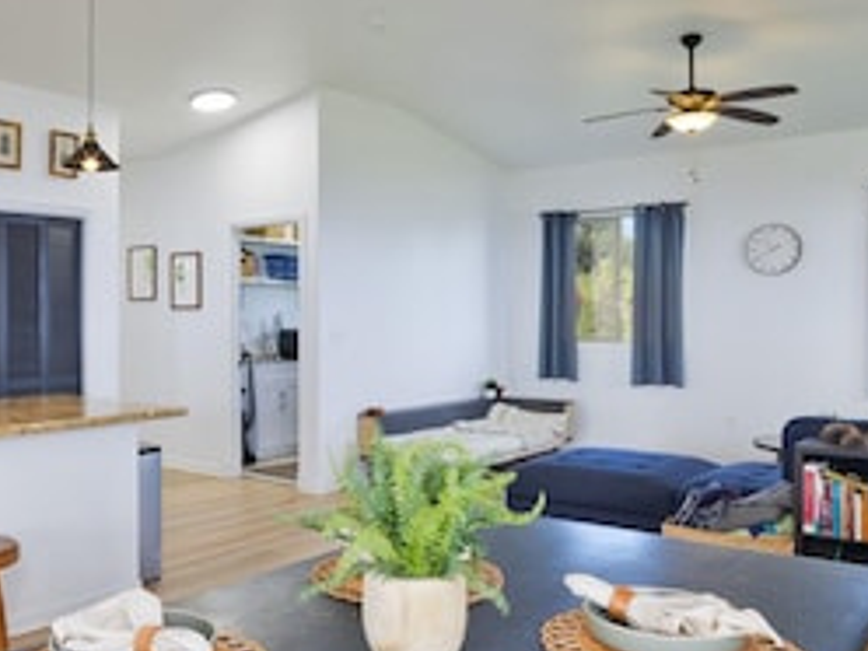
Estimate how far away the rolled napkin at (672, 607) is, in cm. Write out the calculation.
Endpoints: (574, 596), (773, 627)
Real size ≈ 31.2 cm
Apparent size = √((773 − 574)² + (627 − 596)²) = 201 px
Focal length ≈ 930 px
Distance from the camera = focal length × real size / apparent size = 930 × 31.2 / 201 = 144.4 cm
